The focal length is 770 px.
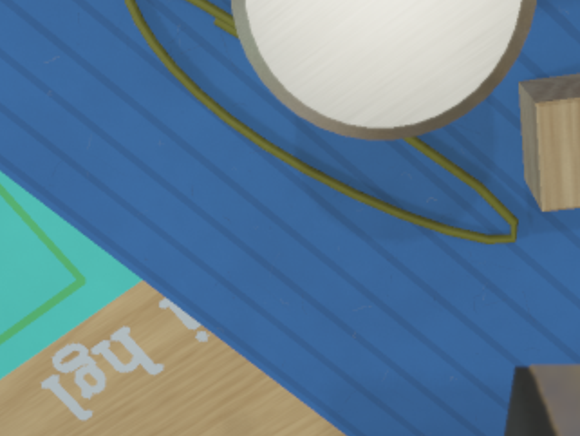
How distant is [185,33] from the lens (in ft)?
0.955

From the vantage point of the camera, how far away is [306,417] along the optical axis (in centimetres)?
34.8

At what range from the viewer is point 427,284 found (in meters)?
0.317

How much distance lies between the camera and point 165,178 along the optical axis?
313 millimetres

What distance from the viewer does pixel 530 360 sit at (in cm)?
32.4

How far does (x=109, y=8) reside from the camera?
291mm

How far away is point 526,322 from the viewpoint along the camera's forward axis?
318 mm

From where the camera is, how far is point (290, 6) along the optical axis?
16.4 cm
